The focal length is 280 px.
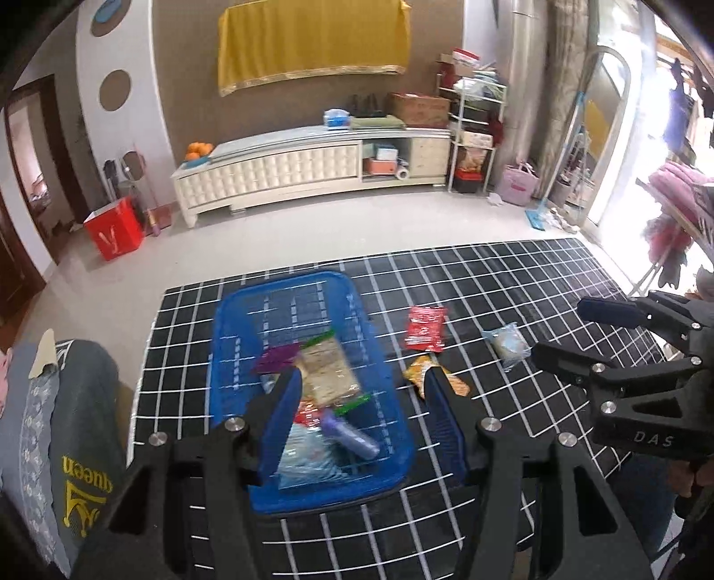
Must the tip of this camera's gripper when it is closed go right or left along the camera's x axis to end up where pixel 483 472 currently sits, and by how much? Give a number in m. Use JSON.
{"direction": "right", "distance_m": 0.035}

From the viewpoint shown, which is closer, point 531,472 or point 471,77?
point 531,472

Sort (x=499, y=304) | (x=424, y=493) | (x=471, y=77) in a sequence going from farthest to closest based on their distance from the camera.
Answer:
(x=471, y=77) > (x=499, y=304) > (x=424, y=493)

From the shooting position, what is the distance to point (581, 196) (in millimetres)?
1807

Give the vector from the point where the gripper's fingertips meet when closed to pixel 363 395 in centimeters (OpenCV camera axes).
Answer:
(0.3, 8.0, 17.8)

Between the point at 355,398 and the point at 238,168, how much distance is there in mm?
1434

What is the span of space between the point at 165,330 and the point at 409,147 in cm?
155.1

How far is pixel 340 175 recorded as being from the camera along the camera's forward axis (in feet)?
4.857

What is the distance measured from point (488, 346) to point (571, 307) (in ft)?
0.827

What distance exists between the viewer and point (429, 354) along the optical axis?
0.398m

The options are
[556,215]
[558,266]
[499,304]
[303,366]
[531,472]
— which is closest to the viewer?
[531,472]

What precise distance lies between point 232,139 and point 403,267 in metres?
1.587

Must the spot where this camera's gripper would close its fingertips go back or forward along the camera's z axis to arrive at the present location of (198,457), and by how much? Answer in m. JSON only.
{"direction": "back", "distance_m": 0.069}

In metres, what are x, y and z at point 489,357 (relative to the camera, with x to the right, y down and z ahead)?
(0.200, 0.092, 0.390)

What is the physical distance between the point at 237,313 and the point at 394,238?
1.079 metres

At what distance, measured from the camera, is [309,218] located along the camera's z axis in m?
1.424

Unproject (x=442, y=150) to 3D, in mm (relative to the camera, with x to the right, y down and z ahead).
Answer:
(502, -924, 1478)

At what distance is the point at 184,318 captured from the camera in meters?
0.440

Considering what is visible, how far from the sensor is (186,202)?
1.312 metres

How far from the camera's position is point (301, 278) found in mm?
332

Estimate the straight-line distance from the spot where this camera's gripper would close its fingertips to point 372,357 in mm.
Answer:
132

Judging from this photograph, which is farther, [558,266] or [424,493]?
[558,266]

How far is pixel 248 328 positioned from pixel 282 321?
51mm

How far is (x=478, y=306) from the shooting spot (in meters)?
0.460

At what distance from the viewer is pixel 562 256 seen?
1.870 ft

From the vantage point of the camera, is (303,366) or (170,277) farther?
(170,277)

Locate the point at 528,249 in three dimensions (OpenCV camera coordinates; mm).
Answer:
(412, -121, 579)
